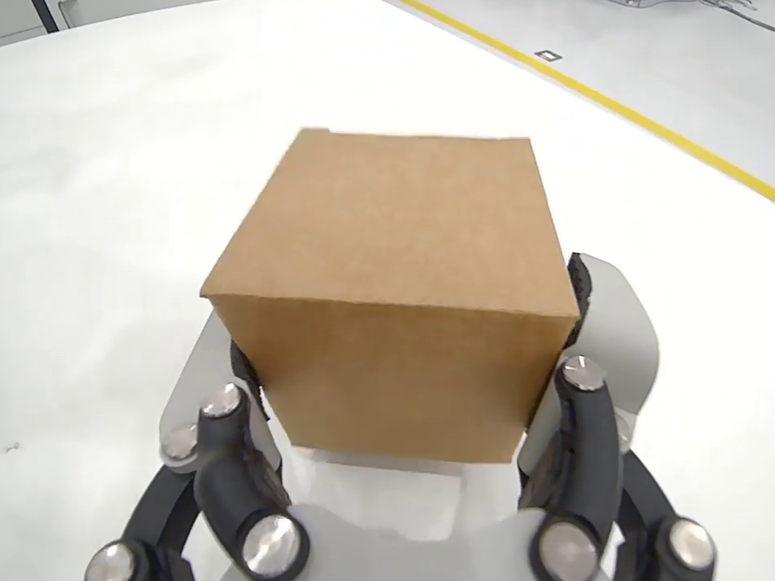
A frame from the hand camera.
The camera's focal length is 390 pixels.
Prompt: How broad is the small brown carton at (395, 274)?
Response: The small brown carton at (395, 274): about 78 millimetres.

